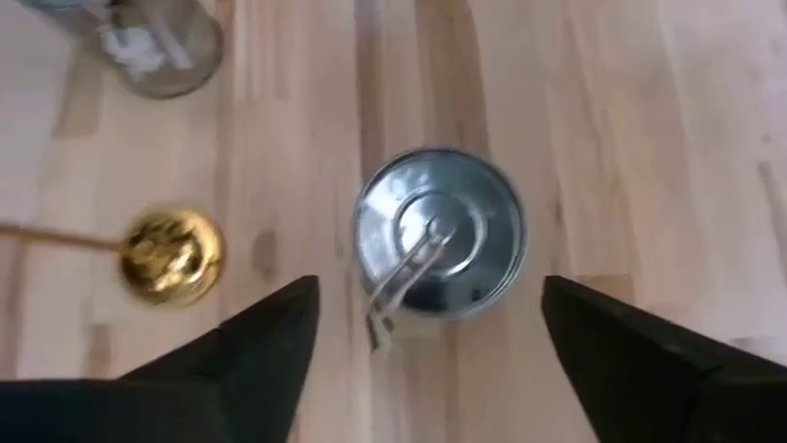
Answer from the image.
Name the horizontal side of the tag @ (400, 277), as seen in the picture, where the gripper is.
[1] right
[2] left
Answer: 1
Express, in the camera's frame, the shift needed to bring the lone mid-table silver holder @ (439, 234) to the location of the tag @ (400, 277): left/right, up/down, forward/back.
Answer: 1.7 centimetres left, 1.8 centimetres down and 0.3 centimetres back.
